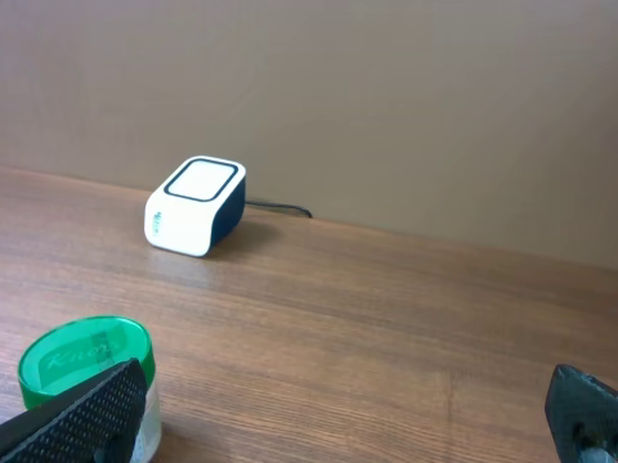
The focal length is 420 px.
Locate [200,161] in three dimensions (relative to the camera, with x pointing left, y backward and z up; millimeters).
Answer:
(142, -566, 93)

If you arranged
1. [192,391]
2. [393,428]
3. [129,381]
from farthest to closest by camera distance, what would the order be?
[192,391], [393,428], [129,381]

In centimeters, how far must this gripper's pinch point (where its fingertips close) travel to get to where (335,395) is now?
25.5

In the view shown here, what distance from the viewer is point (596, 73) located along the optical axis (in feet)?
1.561

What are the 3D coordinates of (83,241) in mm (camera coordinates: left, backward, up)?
(272, -529, -12)

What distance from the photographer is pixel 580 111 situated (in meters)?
0.497

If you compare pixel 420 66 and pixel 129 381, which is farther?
pixel 420 66

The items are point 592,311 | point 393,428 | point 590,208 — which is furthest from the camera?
point 590,208

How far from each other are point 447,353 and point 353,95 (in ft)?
1.155

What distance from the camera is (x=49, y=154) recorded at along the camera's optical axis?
2.329ft

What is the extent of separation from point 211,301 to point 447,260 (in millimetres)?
310

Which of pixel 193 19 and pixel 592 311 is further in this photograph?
pixel 193 19

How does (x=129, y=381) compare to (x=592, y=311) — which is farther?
(x=592, y=311)

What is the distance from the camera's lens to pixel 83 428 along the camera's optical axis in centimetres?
7.7

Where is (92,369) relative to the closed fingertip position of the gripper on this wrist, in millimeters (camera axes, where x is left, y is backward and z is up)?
(124, -140, -40)

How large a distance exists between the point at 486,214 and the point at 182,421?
0.471 m

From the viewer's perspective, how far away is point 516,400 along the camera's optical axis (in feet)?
1.094

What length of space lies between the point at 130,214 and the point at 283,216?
213 millimetres

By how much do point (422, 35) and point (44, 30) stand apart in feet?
1.737

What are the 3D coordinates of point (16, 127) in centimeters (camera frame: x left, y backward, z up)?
(46.3, -70.3, 16.5)

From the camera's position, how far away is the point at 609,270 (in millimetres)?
560

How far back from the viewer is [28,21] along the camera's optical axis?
62.1 centimetres

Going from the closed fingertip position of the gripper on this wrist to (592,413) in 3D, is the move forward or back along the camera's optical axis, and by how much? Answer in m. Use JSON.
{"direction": "back", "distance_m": 0.021}

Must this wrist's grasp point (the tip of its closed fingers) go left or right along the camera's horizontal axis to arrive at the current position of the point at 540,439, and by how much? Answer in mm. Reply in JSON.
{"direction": "right", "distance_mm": 167}

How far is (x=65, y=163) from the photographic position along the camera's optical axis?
27.98 inches

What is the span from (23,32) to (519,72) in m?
0.688

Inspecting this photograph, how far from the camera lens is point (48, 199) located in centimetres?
63.0
